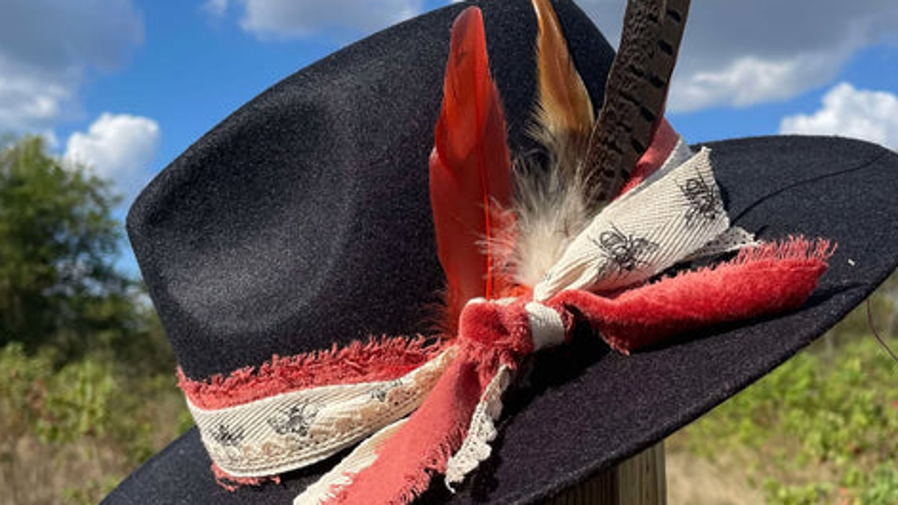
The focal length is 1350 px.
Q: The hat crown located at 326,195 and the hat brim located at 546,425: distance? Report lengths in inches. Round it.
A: 5 inches
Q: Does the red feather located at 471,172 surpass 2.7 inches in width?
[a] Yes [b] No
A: [b] No
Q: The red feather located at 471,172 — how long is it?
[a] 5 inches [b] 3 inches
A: [a] 5 inches
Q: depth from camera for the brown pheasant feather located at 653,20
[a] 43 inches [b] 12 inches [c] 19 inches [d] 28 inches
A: [c] 19 inches
